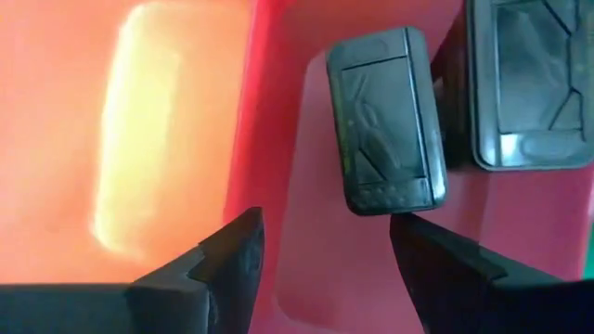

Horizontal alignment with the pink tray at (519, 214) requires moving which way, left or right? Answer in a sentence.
To reach the pink tray at (519, 214), the hand has to go right.

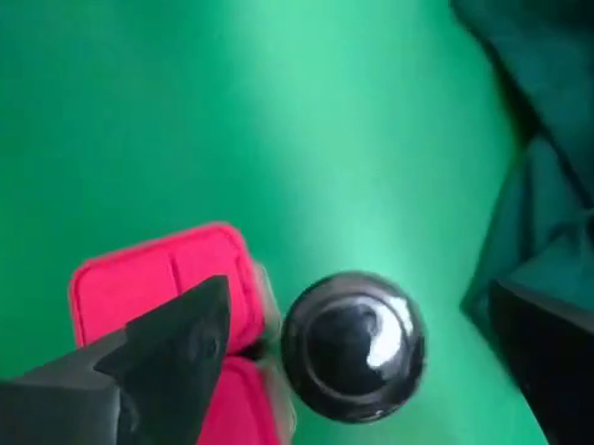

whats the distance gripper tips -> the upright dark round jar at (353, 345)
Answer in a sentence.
From the end effector fingertips to the upright dark round jar at (353, 345) it is 2.0 cm.

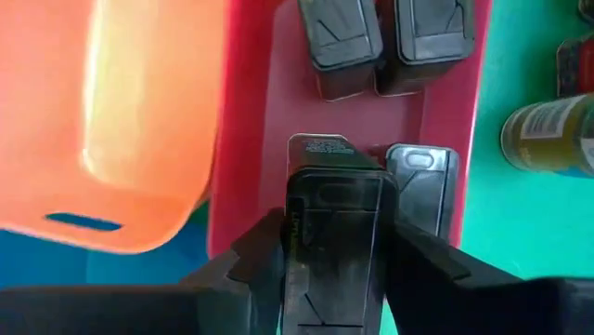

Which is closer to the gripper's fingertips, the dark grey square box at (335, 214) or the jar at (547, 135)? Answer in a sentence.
Weighing the dark grey square box at (335, 214) against the jar at (547, 135), the one closer to the hand is the dark grey square box.

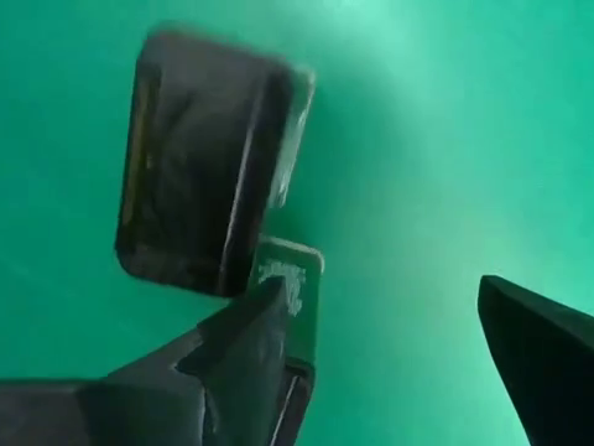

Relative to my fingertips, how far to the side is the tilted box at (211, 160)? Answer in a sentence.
The lateral offset of the tilted box at (211, 160) from the gripper fingertips is 4.1 cm left.

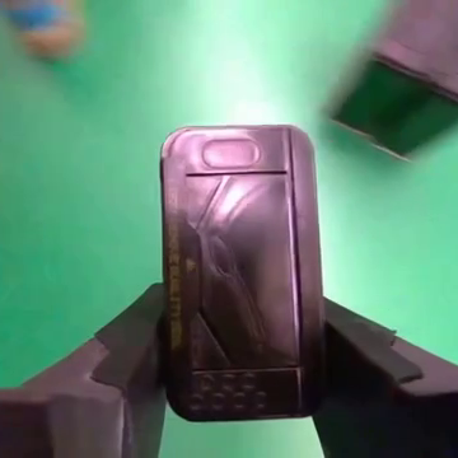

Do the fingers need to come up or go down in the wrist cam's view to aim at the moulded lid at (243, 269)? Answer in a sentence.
In my own camera frame, to point at the moulded lid at (243, 269) I have to go up.

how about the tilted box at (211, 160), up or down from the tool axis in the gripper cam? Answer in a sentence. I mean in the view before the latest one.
In the wrist camera image, pointing straight at the tilted box at (211, 160) requires the gripper to move up.

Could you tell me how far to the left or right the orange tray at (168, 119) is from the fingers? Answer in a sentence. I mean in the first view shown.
To line the gripper up with the orange tray at (168, 119), it needs to move 10.2 cm left.

